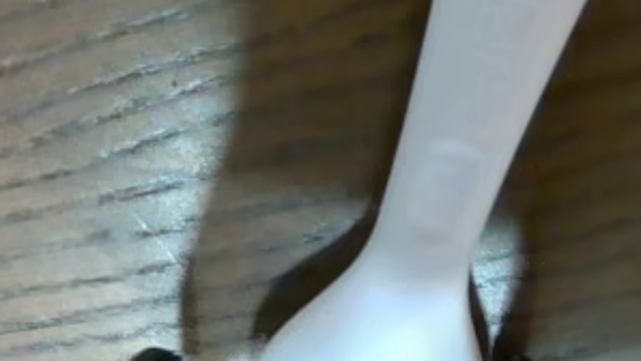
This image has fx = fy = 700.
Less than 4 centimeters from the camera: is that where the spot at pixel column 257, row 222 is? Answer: no
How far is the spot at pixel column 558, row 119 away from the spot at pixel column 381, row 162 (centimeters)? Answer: ~2.1 centimeters
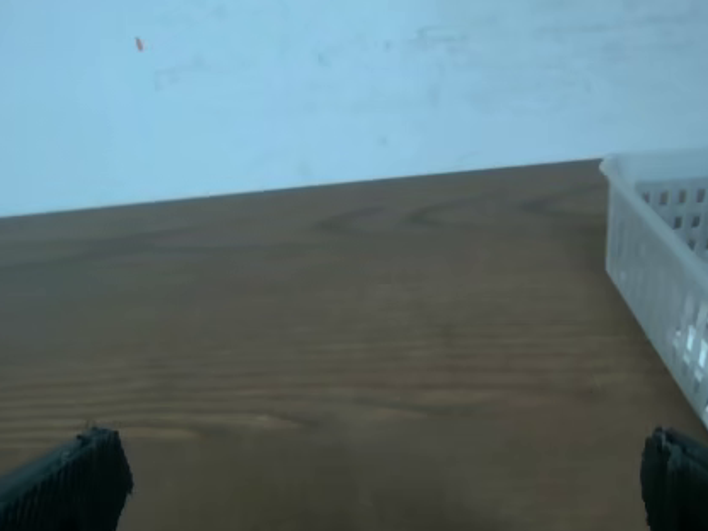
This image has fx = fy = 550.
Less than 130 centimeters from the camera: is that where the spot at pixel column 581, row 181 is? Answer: yes
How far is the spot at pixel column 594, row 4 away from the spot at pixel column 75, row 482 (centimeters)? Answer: ~57.9 centimeters
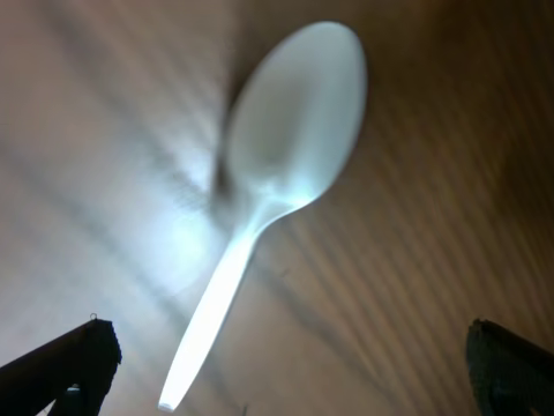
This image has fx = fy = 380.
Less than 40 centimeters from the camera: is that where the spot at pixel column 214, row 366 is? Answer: yes
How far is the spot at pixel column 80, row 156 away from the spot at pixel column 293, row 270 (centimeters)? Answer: ~8.5 centimeters
